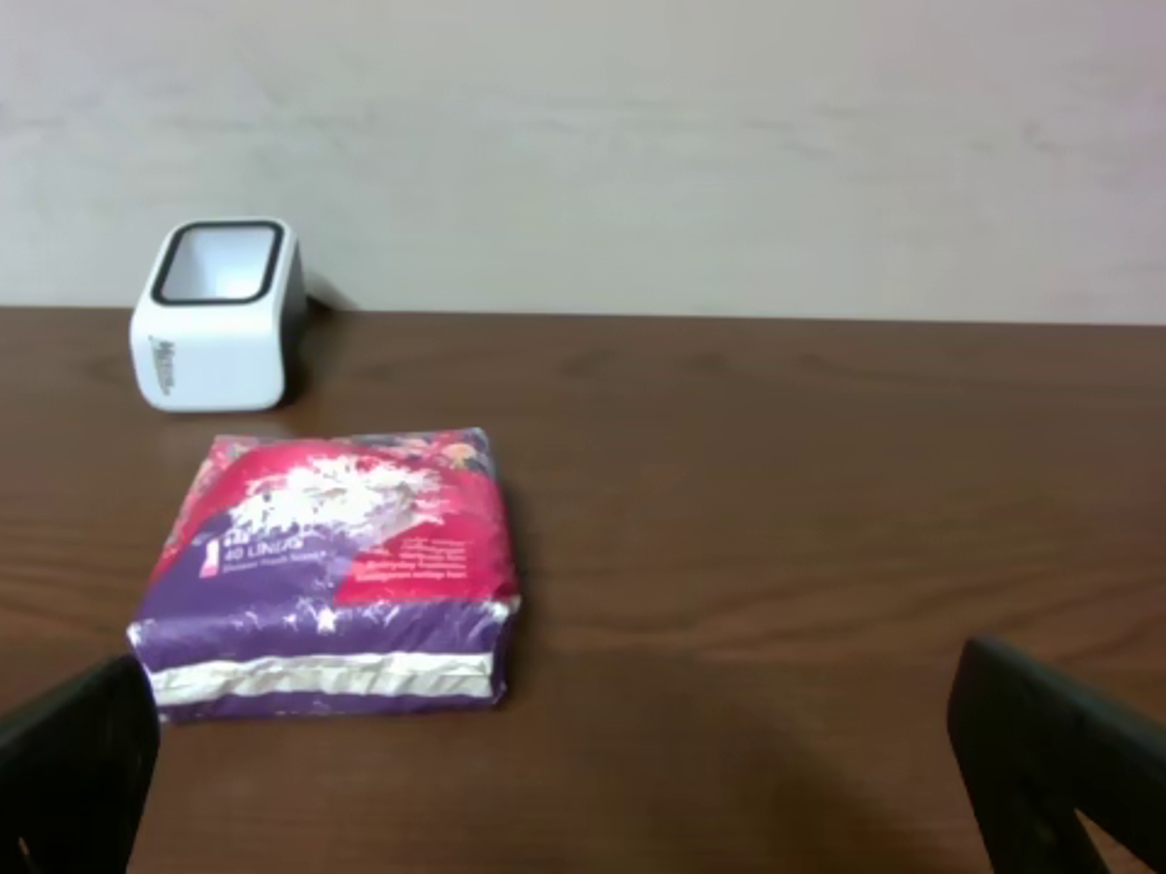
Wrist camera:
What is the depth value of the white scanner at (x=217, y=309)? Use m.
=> 0.459 meters
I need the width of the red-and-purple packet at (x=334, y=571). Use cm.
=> 12.7 centimeters
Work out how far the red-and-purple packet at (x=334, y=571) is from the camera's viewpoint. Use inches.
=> 10.6 inches
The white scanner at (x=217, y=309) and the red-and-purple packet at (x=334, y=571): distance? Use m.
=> 0.254 meters
